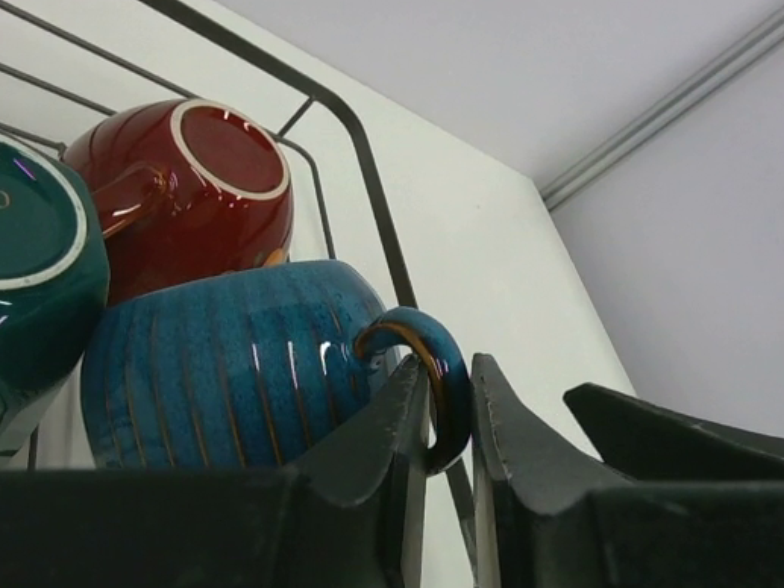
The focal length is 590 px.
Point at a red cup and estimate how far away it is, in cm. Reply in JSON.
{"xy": [188, 179], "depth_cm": 23.5}
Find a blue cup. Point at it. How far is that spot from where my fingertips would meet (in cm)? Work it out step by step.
Where the fingertips would meet: pixel (448, 369), depth: about 14.9 cm
Blue cup: pixel (232, 369), depth: about 12.5 cm
Forward = object depth - fingertip depth = 12.5 - 14.9 = -2.4 cm
Right of the fingertips: about -4.6 cm
Down from the fingertips: about -0.3 cm
Distance = sqrt(forward^2 + right^2 + down^2) = sqrt((-2.4)^2 + (-4.6)^2 + (-0.3)^2) = 5.2 cm
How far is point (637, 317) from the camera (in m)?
0.832
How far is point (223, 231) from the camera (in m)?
0.245
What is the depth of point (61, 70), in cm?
35.0
